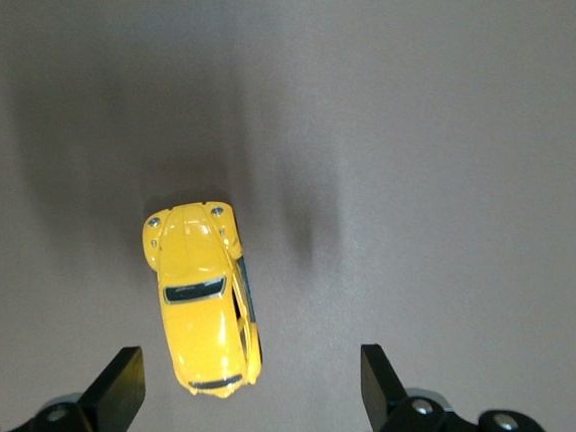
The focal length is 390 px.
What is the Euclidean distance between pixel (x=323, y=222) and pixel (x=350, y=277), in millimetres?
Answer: 35
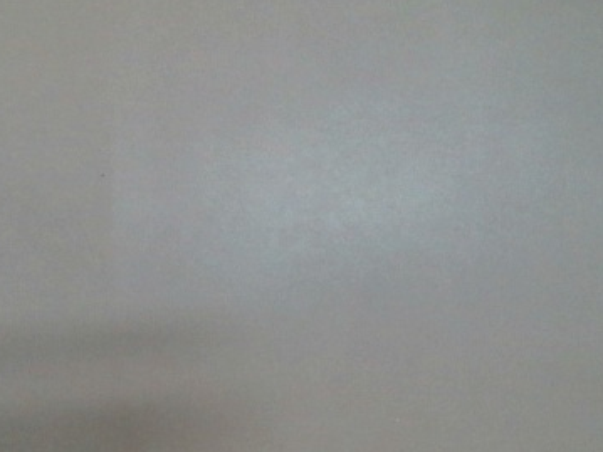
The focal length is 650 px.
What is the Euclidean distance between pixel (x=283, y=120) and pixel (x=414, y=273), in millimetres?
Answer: 182
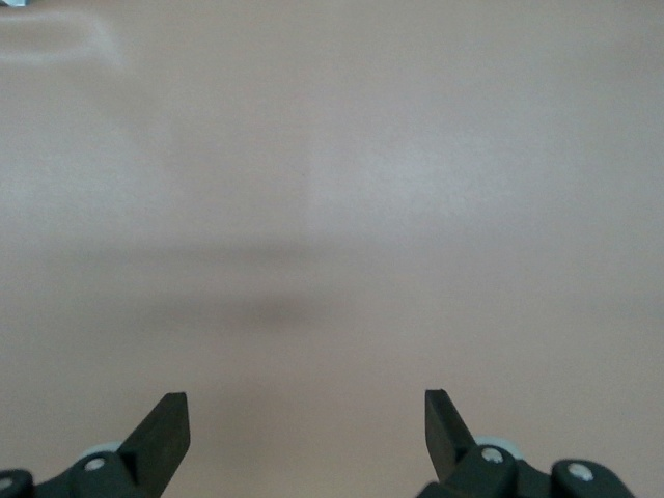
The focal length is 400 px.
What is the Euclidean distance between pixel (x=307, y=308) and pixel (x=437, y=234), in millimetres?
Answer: 222
